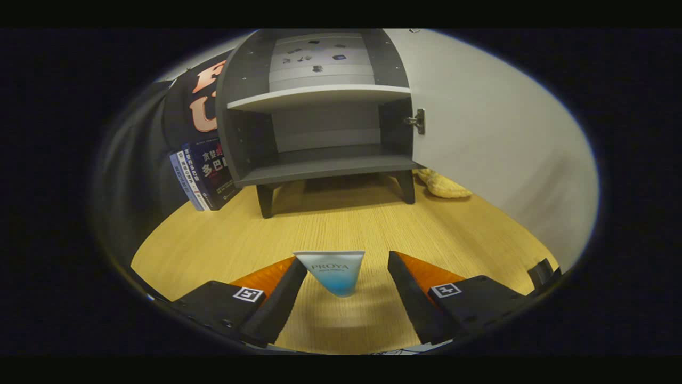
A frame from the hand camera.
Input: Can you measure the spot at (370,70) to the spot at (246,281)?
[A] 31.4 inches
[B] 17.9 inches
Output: [A]
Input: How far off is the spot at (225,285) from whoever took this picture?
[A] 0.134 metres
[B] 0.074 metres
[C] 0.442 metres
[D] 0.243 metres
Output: [B]
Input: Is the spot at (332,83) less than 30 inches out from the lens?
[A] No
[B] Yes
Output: [B]
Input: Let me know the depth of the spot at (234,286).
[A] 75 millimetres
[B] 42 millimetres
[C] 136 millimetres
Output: [A]
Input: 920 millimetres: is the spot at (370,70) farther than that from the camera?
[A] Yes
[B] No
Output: [B]
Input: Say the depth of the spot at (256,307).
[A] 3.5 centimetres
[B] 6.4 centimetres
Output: [B]
